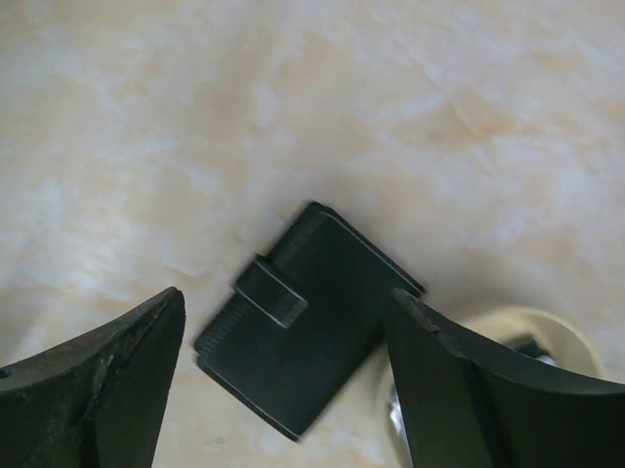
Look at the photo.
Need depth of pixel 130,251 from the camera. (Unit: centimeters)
23.6 cm.

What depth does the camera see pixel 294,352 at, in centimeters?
21.0 cm.

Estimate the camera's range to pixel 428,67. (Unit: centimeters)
23.8 cm.

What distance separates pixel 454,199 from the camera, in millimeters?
235 mm.

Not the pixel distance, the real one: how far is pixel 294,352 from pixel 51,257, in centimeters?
15.1 cm.

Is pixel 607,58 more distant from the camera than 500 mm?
No.

